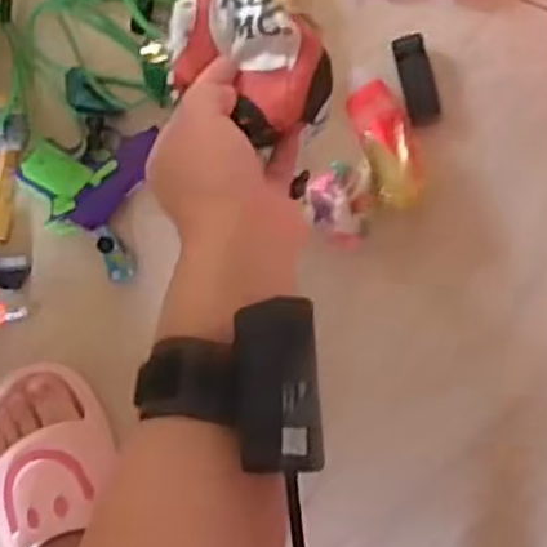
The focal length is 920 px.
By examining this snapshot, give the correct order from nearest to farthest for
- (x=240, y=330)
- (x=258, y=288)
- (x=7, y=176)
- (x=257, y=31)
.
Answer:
(x=240, y=330), (x=258, y=288), (x=257, y=31), (x=7, y=176)

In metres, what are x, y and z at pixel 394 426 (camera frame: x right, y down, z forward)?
(0.093, 0.119, 0.715)

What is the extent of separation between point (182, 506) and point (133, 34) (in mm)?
444

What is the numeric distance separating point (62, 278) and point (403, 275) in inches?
10.59

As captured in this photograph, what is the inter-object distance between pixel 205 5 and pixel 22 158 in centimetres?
25.4

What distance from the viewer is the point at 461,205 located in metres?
0.72

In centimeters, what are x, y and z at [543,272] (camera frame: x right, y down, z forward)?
(20.7, 0.0, 71.9)

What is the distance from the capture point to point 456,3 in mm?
721

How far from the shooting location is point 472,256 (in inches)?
28.39

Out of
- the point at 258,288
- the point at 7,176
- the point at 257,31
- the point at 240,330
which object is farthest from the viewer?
the point at 7,176

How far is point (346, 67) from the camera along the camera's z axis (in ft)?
2.36

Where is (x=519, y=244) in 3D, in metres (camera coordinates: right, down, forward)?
(0.188, -0.022, 0.721)

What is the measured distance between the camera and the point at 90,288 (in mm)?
723

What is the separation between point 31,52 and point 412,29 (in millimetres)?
300

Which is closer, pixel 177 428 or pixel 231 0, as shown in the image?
pixel 177 428

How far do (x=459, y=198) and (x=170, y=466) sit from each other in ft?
1.35

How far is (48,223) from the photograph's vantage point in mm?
716

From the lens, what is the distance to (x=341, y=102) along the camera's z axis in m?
0.72

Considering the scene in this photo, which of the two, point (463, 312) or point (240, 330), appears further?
point (463, 312)

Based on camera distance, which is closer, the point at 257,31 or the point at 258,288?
the point at 258,288

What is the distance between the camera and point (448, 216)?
0.72m

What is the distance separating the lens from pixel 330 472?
2.338ft

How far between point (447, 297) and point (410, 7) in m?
0.23
